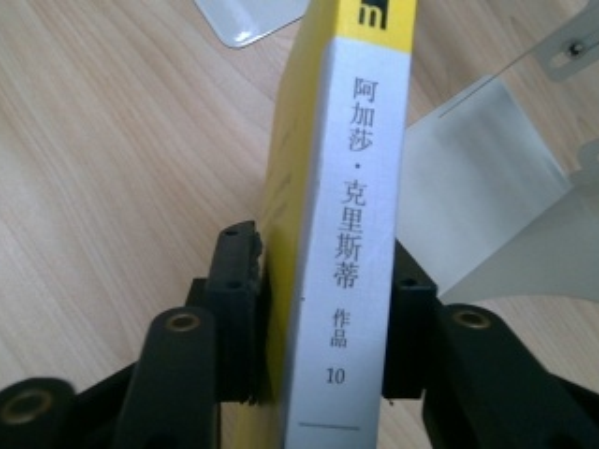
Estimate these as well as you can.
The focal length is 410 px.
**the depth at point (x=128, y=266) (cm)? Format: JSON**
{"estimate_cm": 18.3}

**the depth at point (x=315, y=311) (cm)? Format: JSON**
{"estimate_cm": 6.7}

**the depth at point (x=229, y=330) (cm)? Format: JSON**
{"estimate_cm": 7.7}

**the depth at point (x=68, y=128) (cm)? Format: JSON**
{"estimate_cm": 18.5}

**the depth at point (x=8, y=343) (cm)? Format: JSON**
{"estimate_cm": 16.5}

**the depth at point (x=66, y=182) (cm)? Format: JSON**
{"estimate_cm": 18.1}

